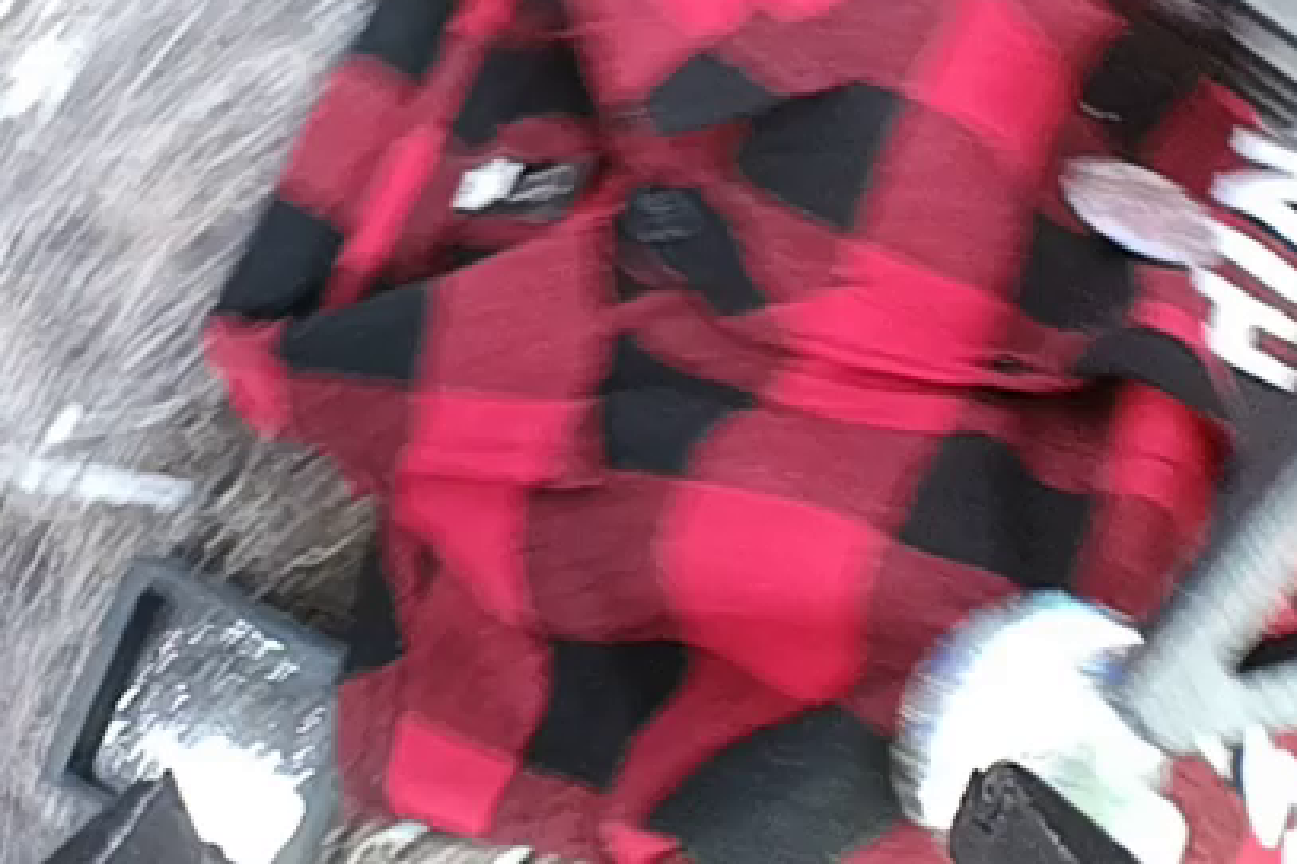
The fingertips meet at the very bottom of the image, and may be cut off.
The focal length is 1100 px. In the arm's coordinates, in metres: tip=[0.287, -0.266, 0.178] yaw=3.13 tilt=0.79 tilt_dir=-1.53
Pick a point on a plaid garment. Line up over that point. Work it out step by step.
Plaid garment: pixel (779, 374)
Going straight down, the gripper lands at: (586, 763)
Gap right in the picture ≈ 0.044 m
Gap up in the picture ≈ 0.081 m
Picture right, in the arm's axes = (cos(yaw), sin(yaw)) = (cos(3.13), sin(3.13)) = (-1.000, 0.012)
Picture up, in the arm's axes = (-sin(yaw), cos(yaw)) = (-0.012, -1.000)
Move = gap right × picture right + gap up × picture up = 0.044 × (-1.000, 0.012) + 0.081 × (-0.012, -1.000) = (-0.045, -0.080) m
Goal = tip + move = (0.287, -0.266) + (-0.045, -0.080) = (0.242, -0.346) m
Length of the move = √((-0.045)² + (-0.080)²) = 0.092 m
Lined up before the move (within 0.02 m)? 0.092 ≥ 0.02, so no
